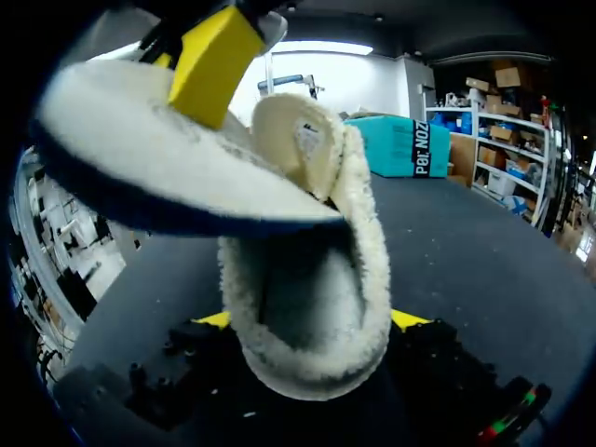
1. Give me the depth of pixel (372, 400). Give it in millimetres. No need to be exact.
65 millimetres
2. From the camera, how far is pixel (360, 93)? Give it in millimetres. No need to be exact.
2772 millimetres
3. Of pixel (467, 258) and pixel (150, 264), which is a longer way from the camera?
pixel (150, 264)
4. In this picture, how far from the camera is pixel (469, 265)? Give it in millimetres. No need to be exact.
138 millimetres
